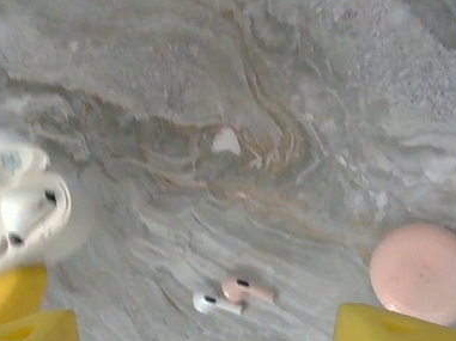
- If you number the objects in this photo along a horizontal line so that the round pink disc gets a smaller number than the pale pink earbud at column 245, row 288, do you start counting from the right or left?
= right
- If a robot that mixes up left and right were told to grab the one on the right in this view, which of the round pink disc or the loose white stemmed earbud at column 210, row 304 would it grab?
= the loose white stemmed earbud
